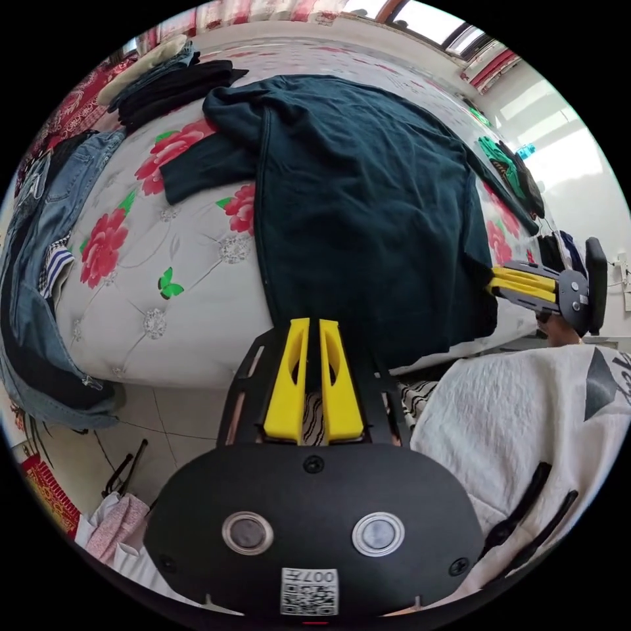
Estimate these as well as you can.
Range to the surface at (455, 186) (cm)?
22.9
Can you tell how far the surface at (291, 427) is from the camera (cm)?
6.1
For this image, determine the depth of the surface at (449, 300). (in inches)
8.1
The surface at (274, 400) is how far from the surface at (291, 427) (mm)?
14
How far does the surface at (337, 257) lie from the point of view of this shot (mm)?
186
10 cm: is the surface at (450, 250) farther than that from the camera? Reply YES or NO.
YES
